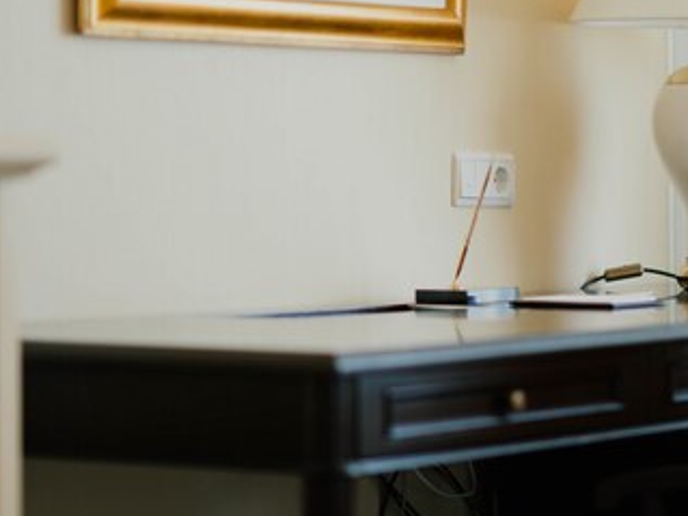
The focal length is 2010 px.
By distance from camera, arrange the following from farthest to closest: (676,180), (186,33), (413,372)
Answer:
(676,180) > (186,33) > (413,372)

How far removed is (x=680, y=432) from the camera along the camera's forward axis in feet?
9.68

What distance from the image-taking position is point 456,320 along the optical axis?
2495mm

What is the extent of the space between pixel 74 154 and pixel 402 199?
0.61m

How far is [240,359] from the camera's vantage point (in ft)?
6.68

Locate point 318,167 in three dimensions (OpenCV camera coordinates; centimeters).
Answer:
(-4, -13, 281)

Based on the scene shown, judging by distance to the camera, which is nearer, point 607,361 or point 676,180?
point 607,361

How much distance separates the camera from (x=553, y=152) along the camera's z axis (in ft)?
10.5

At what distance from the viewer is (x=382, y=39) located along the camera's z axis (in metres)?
2.88

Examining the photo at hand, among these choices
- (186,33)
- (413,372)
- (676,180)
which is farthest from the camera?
(676,180)

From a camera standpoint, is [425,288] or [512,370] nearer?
[512,370]

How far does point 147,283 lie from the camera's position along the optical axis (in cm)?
259

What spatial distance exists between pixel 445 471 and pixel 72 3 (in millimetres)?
1017

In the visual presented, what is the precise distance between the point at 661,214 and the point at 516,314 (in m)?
0.94

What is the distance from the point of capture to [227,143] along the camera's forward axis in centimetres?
268

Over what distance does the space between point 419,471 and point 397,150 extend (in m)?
0.49

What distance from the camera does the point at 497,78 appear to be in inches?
123

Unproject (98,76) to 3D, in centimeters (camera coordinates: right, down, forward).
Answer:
(-31, -23, 253)

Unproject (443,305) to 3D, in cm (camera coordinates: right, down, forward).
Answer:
(14, 7, 276)

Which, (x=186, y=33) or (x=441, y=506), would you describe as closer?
(x=186, y=33)

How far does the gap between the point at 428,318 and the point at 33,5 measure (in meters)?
0.62

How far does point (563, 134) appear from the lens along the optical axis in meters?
3.24

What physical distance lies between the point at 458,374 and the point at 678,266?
1473mm
